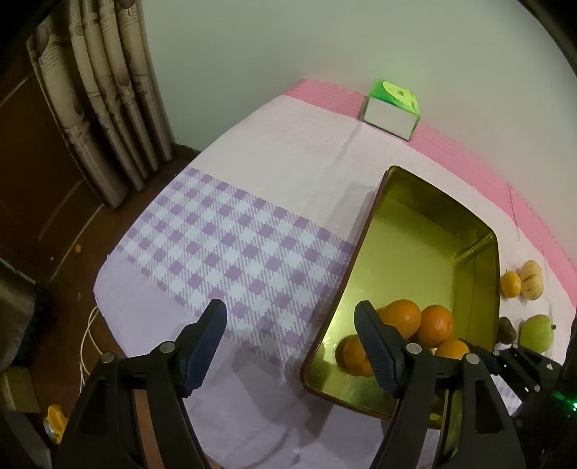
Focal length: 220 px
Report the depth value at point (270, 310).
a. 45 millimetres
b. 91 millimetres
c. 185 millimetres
c
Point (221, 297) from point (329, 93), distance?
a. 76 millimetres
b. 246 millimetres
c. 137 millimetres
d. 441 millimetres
d
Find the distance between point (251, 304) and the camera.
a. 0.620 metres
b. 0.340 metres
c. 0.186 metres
c
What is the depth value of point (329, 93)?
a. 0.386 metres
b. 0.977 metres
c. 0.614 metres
a
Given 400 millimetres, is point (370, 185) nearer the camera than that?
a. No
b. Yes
b
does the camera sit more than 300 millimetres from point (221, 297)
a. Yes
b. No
b
